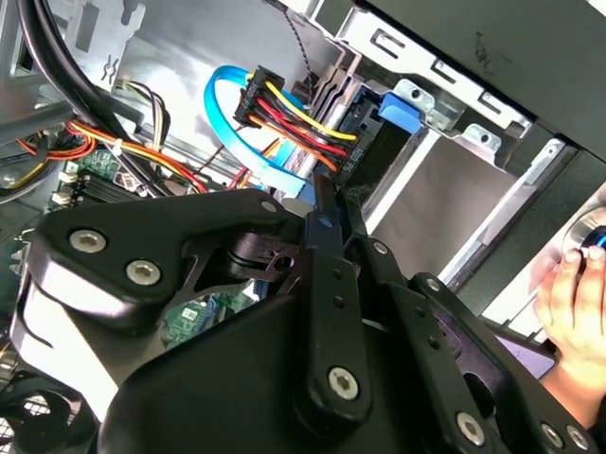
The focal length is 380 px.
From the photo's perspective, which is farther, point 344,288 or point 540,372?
point 540,372

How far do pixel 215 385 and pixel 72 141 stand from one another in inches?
11.16

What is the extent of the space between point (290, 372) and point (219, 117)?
0.366 ft

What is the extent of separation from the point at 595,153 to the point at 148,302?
0.165 m

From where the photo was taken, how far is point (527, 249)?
16.0 cm

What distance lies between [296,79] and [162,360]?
267 mm

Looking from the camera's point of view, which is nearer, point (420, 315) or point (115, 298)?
point (115, 298)

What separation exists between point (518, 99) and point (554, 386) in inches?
17.62

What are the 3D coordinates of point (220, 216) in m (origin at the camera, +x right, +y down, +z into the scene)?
(-0.021, -0.002, 0.097)

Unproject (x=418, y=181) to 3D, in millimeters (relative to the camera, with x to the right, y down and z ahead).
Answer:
(89, -34, 286)

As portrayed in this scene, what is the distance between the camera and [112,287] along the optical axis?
0.210 feet

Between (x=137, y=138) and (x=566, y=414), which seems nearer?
(x=566, y=414)

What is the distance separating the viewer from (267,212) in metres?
0.109

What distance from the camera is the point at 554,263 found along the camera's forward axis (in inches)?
14.84

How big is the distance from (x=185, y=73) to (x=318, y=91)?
11.0 centimetres

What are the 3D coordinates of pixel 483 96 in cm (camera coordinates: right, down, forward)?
(6.7, -4.7, 13.7)

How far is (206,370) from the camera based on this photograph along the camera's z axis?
0.063 metres

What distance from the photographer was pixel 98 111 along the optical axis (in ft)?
0.668

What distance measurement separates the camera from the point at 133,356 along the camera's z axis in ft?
0.218

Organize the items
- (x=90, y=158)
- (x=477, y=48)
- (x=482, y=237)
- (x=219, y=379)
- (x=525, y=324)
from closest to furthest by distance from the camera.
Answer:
(x=219, y=379)
(x=477, y=48)
(x=482, y=237)
(x=90, y=158)
(x=525, y=324)

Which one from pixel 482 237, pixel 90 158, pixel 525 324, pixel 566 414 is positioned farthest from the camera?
pixel 525 324

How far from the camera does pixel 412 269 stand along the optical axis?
238 millimetres

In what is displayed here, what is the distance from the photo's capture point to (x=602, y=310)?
0.335 meters
